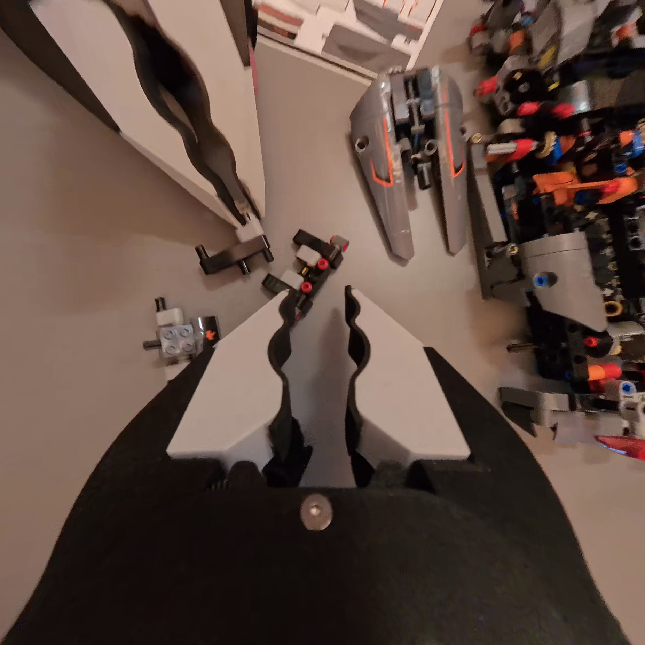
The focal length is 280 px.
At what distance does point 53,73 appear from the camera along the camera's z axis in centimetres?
10.7

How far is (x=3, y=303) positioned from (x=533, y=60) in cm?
34.1

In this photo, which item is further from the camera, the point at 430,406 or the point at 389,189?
the point at 389,189

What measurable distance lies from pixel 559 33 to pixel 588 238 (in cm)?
9.9

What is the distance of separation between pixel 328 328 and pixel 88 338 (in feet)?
0.468

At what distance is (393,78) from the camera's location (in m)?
0.161

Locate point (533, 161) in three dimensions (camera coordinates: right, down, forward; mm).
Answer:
(128, -98, 170)

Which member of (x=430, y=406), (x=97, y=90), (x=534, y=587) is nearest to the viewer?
(x=534, y=587)

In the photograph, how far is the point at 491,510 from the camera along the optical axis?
0.054 meters

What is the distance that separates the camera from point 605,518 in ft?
0.543

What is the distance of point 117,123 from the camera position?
11.9 centimetres

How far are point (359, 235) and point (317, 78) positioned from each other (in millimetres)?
111

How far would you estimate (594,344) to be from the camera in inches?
5.84

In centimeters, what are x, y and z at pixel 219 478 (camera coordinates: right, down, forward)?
(-2.3, 3.5, 6.2)

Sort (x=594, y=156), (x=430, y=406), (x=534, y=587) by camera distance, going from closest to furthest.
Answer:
1. (x=534, y=587)
2. (x=430, y=406)
3. (x=594, y=156)

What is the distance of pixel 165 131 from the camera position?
12.2 centimetres

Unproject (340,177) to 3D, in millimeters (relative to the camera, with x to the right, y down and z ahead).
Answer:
(11, -93, 179)

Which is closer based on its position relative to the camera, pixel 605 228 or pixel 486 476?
pixel 486 476

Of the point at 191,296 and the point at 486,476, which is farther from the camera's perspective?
the point at 191,296

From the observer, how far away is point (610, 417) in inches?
5.48

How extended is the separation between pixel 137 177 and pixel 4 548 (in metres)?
0.224

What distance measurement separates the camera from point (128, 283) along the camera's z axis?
0.169 metres

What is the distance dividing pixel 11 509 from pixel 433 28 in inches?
15.53
